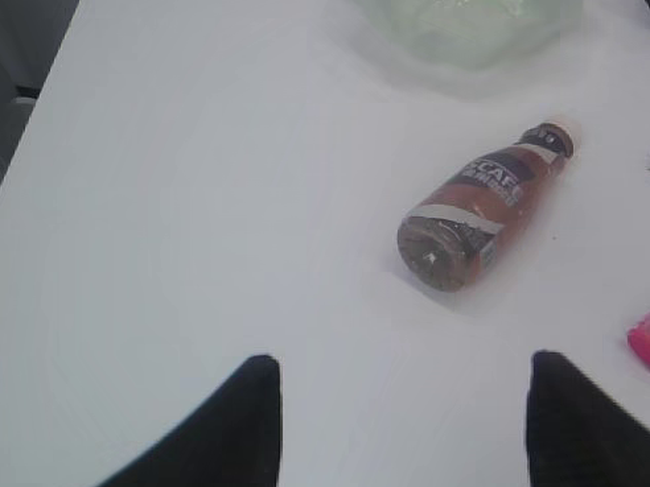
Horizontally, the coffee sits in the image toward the right.
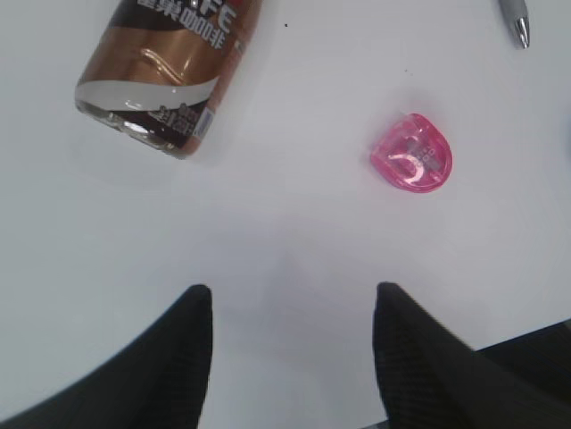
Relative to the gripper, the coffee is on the left.
